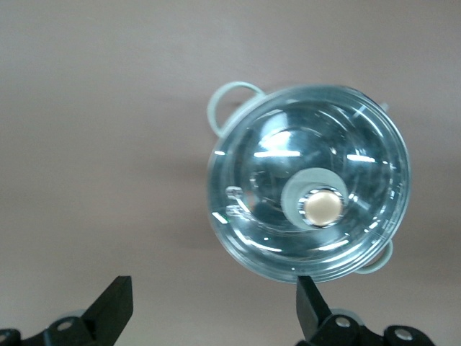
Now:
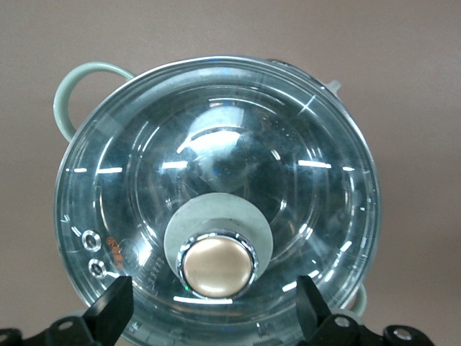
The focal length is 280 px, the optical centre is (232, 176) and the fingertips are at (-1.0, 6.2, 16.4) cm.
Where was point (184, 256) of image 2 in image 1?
[305, 200]
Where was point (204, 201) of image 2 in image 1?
[309, 171]
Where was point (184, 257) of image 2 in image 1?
[305, 201]
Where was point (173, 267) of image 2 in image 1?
[291, 210]
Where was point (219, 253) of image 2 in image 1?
[325, 199]
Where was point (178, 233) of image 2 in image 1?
[294, 190]
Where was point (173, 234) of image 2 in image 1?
[292, 191]
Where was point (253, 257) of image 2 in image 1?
[344, 202]
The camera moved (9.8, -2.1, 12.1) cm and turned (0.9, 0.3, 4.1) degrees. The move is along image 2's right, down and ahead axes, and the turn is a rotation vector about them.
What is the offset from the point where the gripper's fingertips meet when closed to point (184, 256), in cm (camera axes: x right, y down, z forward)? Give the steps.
In image 1: (305, 200)
Lens distortion: small
With the camera's turn undone = (305, 200) rotated by (-0.9, -0.3, -4.1) degrees = (305, 199)
Parallax in x = 305 - 184 = 121 px
Pixels from centre = 305 - 232 = 73 px
Depth = (focal length × move right - pixels from centre × move ahead) / parallax = (280 × 9.8 - 73 × 12.1) / 121 = (2744 - 883.3) / 121 = 1860.7 / 121 = 15.4 cm
Right of the camera = (x - centre x) × depth / focal length = (184 - 232) × 15.4 / 280 = -2.6 cm
Down from the camera = (y - centre y) × depth / focal length = (256 - 176) × 15.4 / 280 = 4.4 cm
Offset = (right, down, depth) - fingertips = (-2.6, 4.4, 15.4) - (-1.0, 6.2, 16.4) = (-1.6, -1.8, -1.0) cm
Between the fingers? no
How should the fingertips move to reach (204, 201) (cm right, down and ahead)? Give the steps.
In image 1: (309, 171)
Lens distortion: small
With the camera's turn undone = (309, 171) rotated by (-0.9, -0.3, -4.1) degrees = (307, 170)
Parallax in x = 307 - 204 = 103 px
Pixels from centre = 307 - 232 = 75 px
Depth = (focal length × move right - pixels from centre × move ahead) / parallax = (280 × 9.8 - 75 × 12.1) / 103 = (2744 - 907.5) / 103 = 1836.5 / 103 = 17.8 cm
Right of the camera = (x - centre x) × depth / focal length = (204 - 232) × 17.8 / 280 = -1.8 cm
Down from the camera = (y - centre y) × depth / focal length = (201 - 176) × 17.8 / 280 = 1.6 cm
Offset = (right, down, depth) - fingertips = (-1.8, 1.6, 17.8) - (-1.0, 6.2, 16.4) = (-0.8, -4.6, 1.4) cm
Between the fingers? no
